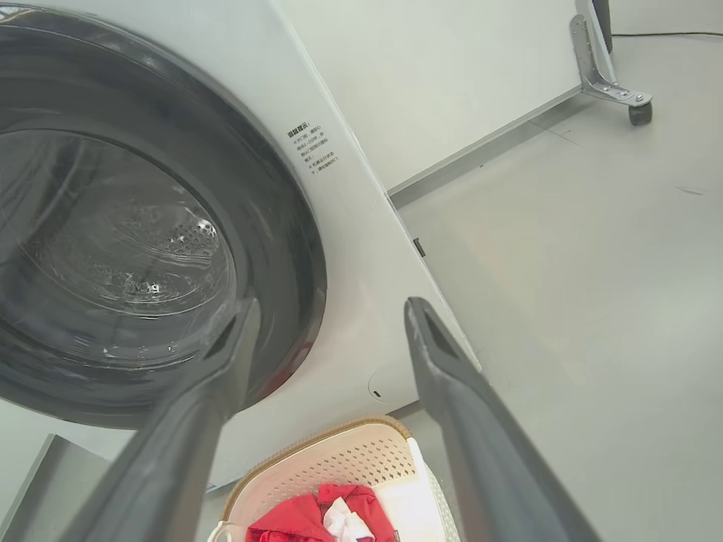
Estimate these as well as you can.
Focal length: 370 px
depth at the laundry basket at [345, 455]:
0.500 meters
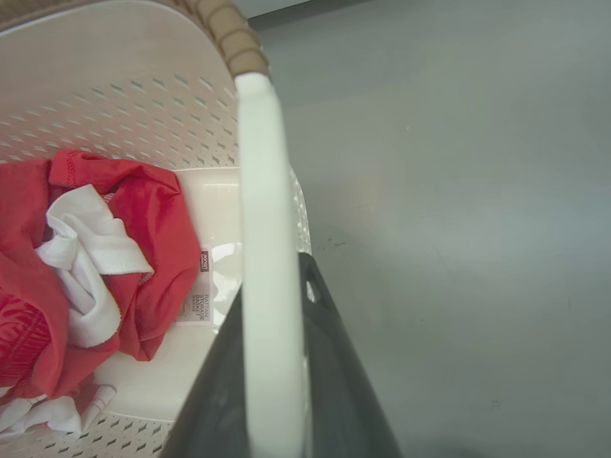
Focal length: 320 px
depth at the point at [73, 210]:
0.193 meters
